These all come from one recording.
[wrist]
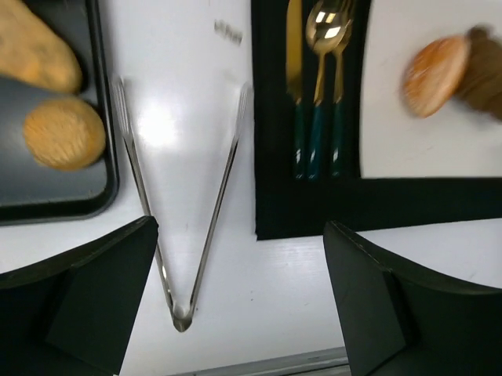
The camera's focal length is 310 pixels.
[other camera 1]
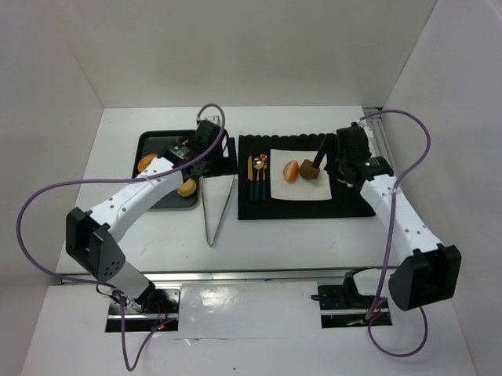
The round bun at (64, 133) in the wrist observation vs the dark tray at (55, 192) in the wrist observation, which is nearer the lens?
the round bun
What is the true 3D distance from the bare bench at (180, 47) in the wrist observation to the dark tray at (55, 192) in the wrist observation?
19.0 centimeters
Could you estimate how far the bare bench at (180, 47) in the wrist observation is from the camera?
30.3 centimeters
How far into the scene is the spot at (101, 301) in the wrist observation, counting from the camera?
10.0 centimeters
